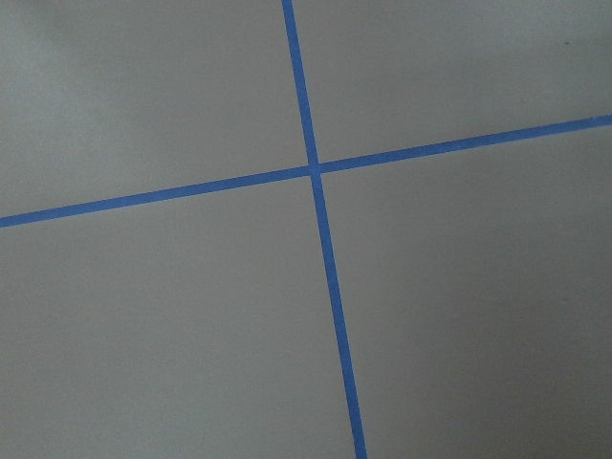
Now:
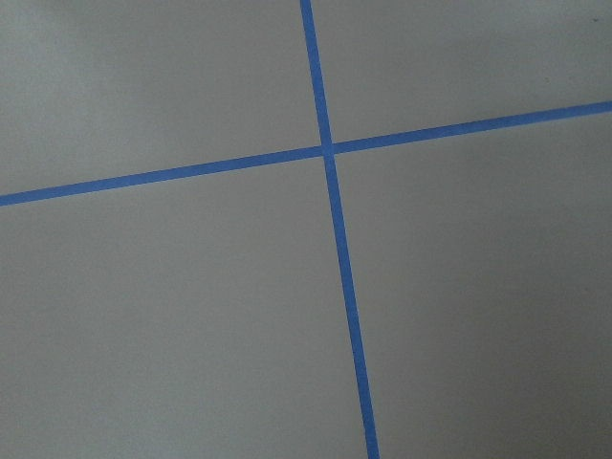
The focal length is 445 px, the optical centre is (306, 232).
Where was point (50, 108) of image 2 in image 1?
[50, 133]
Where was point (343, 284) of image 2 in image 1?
[331, 298]
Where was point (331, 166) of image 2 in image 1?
[318, 185]
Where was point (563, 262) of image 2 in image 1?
[542, 274]
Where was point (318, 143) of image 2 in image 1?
[305, 164]
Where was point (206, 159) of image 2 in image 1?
[198, 179]
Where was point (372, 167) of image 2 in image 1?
[357, 185]
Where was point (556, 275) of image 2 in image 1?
[535, 287]
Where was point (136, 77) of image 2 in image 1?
[131, 103]
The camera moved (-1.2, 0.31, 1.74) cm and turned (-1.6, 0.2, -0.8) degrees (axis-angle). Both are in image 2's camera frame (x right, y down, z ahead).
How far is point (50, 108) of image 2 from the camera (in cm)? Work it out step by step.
Same point in image 1: (50, 133)
Lens distortion: small
Without the rotation = (50, 133) rotated by (1.6, -0.2, 0.8) degrees = (48, 116)
Parallax in y = 116 - 108 = 8 px, too small to triangulate
Depth ~ 41.6 cm
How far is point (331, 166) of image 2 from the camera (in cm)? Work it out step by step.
Same point in image 1: (318, 185)
Lens distortion: small
Without the rotation = (318, 185) rotated by (1.6, -0.2, 0.8) degrees = (317, 173)
Parallax in x = 317 - 331 = -14 px
Pixels from centre = 317 - 306 = 11 px
Depth = (focal length * move right - pixels from centre * move ahead) / parallax = (445 * (-1.2) - 11 * 1.74) / (-14) = (-534 - 19.14) / (-14) = -553.14 / (-14) = 39.5 cm
